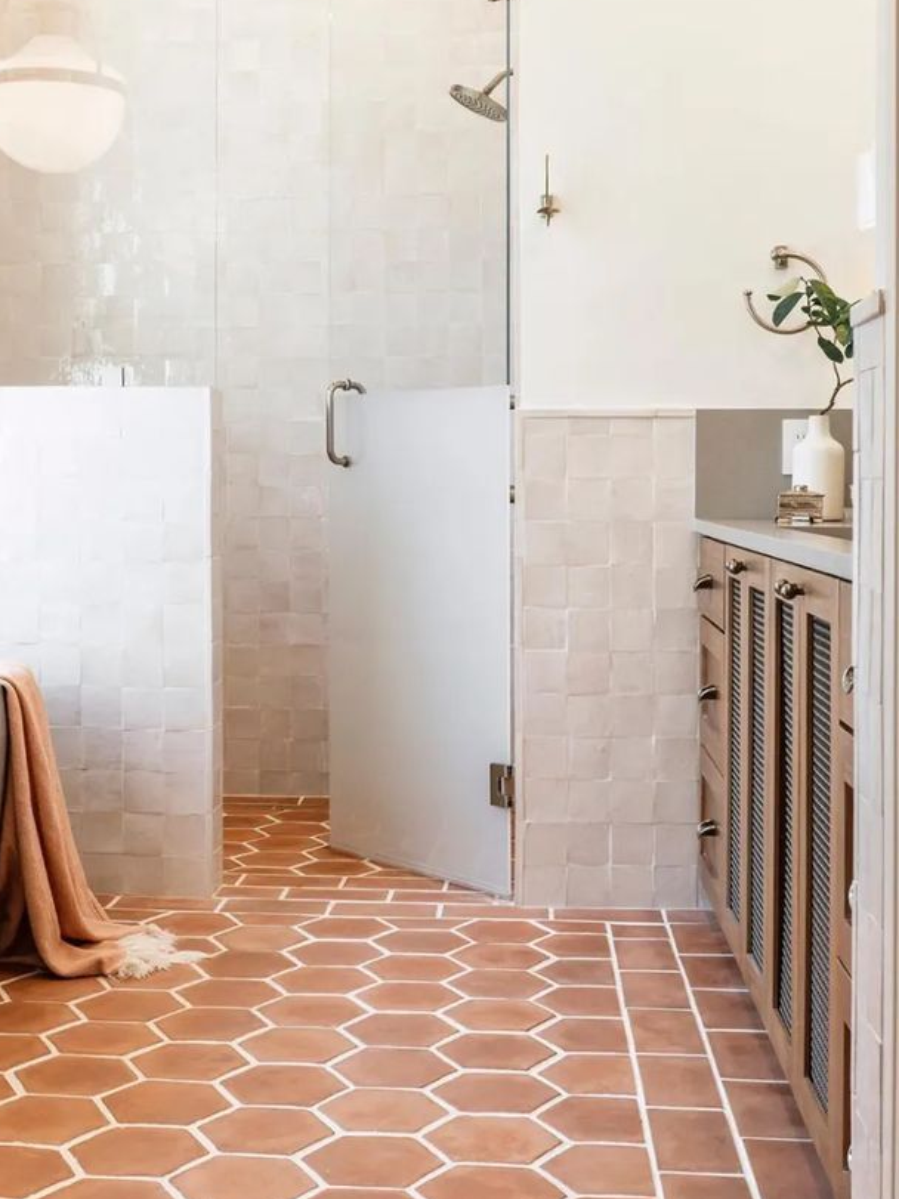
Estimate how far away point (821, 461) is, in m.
3.22
